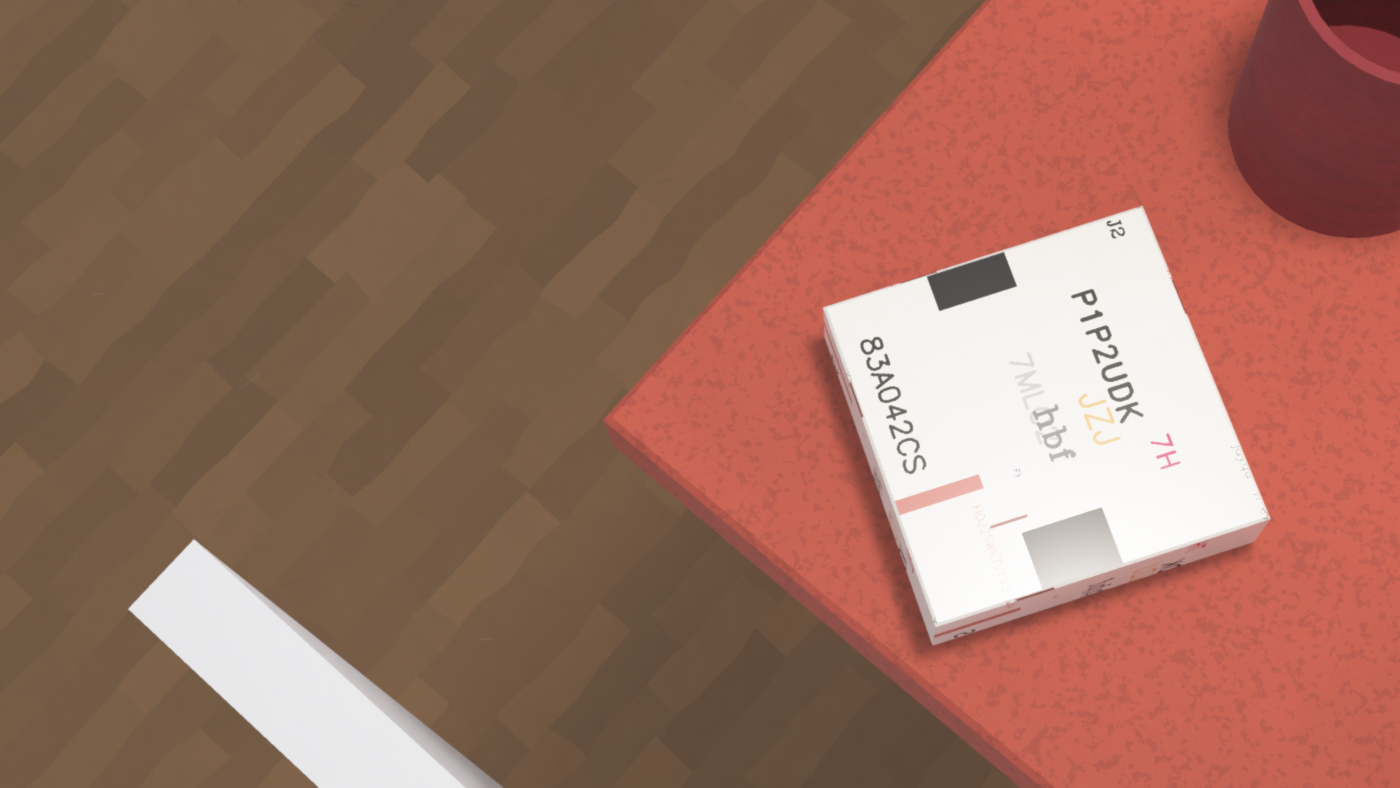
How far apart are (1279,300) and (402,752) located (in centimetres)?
29.1

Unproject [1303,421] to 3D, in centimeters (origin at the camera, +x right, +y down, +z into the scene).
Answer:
(16.6, 0.8, 59.6)

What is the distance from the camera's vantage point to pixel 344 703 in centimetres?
45.4

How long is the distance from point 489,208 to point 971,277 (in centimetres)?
79.7

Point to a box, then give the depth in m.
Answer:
(1042,425), 0.573 m

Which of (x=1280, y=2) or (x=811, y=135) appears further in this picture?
(x=811, y=135)

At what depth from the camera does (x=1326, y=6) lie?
613 mm

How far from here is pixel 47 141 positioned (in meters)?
1.389

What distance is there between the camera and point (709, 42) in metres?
1.376

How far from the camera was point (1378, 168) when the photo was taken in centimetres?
56.5

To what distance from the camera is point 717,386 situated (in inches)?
24.05

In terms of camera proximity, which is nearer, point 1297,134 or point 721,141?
point 1297,134

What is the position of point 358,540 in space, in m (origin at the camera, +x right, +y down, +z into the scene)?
(-0.204, 0.087, 1.294)

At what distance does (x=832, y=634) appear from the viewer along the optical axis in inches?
49.48

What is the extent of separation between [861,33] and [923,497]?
2.761ft

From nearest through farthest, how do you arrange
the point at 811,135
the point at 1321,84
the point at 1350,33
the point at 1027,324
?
the point at 1321,84
the point at 1027,324
the point at 1350,33
the point at 811,135

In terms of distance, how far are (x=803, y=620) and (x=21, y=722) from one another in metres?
0.463

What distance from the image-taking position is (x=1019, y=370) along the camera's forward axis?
0.578 meters
